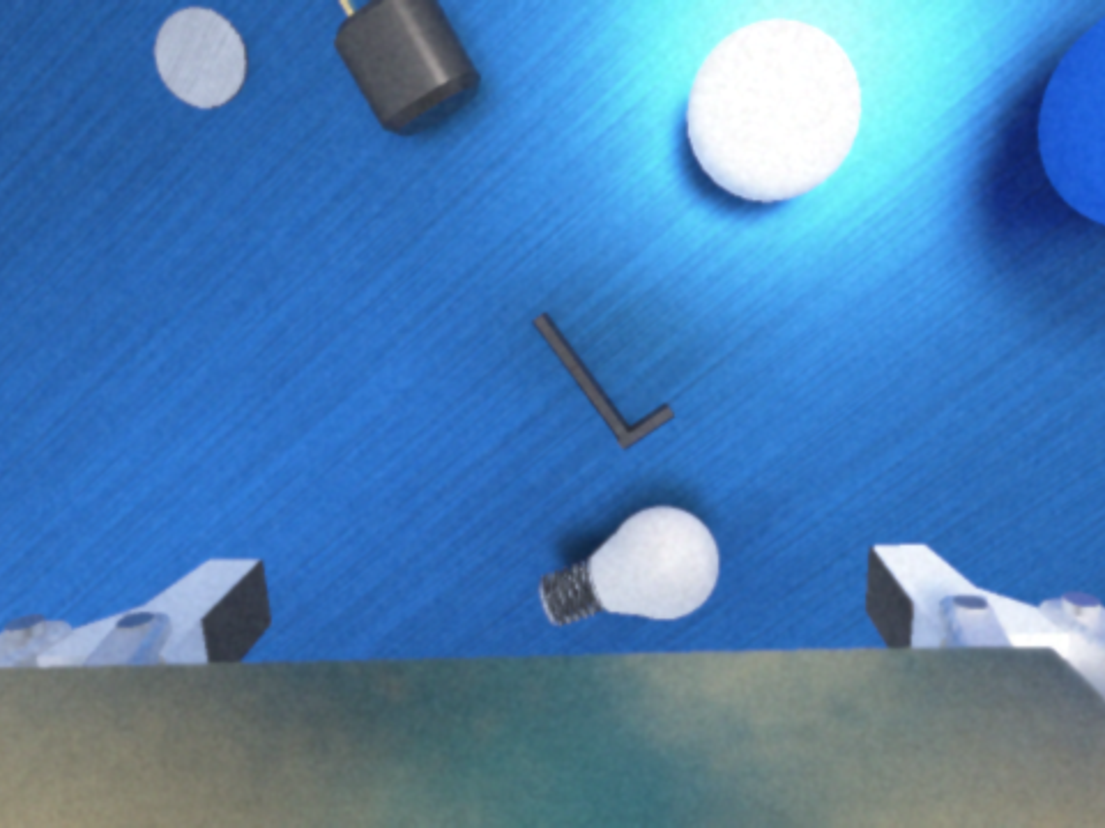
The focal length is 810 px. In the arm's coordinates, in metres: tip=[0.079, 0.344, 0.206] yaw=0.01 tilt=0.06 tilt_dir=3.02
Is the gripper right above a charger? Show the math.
Charger: pixel (406, 63)
Where the gripper would land: (611, 422)
Offset right in the image ≈ -0.049 m
Offset up in the image ≈ 0.098 m
Image right, in the arm's axes = (cos(yaw), sin(yaw)) = (cos(0.01), sin(0.01)) = (1.000, 0.010)
Image up, in the arm's axes = (-sin(yaw), cos(yaw)) = (-0.010, 1.000)
Move = offset right · image right + offset up · image up = -0.049 · (1.000, 0.010) + 0.098 · (-0.010, 1.000) = (-0.050, 0.098) m
Goal = tip + move = (0.079, 0.344) + (-0.050, 0.098) = (0.029, 0.442) m
Distance to move = √((-0.050)² + 0.098²) = 0.110 m
Lined up (within 0.02 m)? 0.110 ≥ 0.02, so no
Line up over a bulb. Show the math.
Bulb: pixel (638, 571)
Where the gripper would land: (611, 422)
Offset right in the image ≈ 0.009 m
Offset up in the image ≈ -0.036 m
Image right, in the arm's axes = (cos(yaw), sin(yaw)) = (cos(0.01), sin(0.01)) = (1.000, 0.010)
Image up, in the arm's axes = (-sin(yaw), cos(yaw)) = (-0.010, 1.000)
Move = offset right · image right + offset up · image up = 0.009 · (1.000, 0.010) + (-0.036) · (-0.010, 1.000) = (0.009, -0.036) m
Goal = tip + move = (0.079, 0.344) + (0.009, -0.036) = (0.088, 0.308) m
Distance to move = √(0.009² + (-0.036)²) = 0.037 m
Already lined up (within 0.02 m)? 0.037 ≥ 0.02, so no
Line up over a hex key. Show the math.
Hex key: pixel (595, 389)
Where the gripper would land: (611, 422)
Offset right in the image ≈ -0.005 m
Offset up in the image ≈ 0.010 m
Image right, in the arm's axes = (cos(yaw), sin(yaw)) = (cos(0.01), sin(0.01)) = (1.000, 0.010)
Image up, in the arm's axes = (-sin(yaw), cos(yaw)) = (-0.010, 1.000)
Move = offset right · image right + offset up · image up = -0.005 · (1.000, 0.010) + 0.010 · (-0.010, 1.000) = (-0.005, 0.010) m
Goal = tip + move = (0.079, 0.344) + (-0.005, 0.010) = (0.074, 0.354) m
Distance to move = √((-0.005)² + 0.010²) = 0.011 m
Already lined up (within 0.02 m)? 0.011 < 0.02, so yes
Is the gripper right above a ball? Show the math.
Ball: pixel (774, 109)
Where the gripper would land: (611, 422)
Offset right in the image ≈ 0.041 m
Offset up in the image ≈ 0.084 m
Image right, in the arm's axes = (cos(yaw), sin(yaw)) = (cos(0.01), sin(0.01)) = (1.000, 0.010)
Image up, in the arm's axes = (-sin(yaw), cos(yaw)) = (-0.010, 1.000)
Move = offset right · image right + offset up · image up = 0.041 · (1.000, 0.010) + 0.084 · (-0.010, 1.000) = (0.040, 0.084) m
Goal = tip + move = (0.079, 0.344) + (0.040, 0.084) = (0.119, 0.428) m
Distance to move = √(0.040² + 0.084²) = 0.093 m
Lined up (within 0.02 m)? 0.093 ≥ 0.02, so no
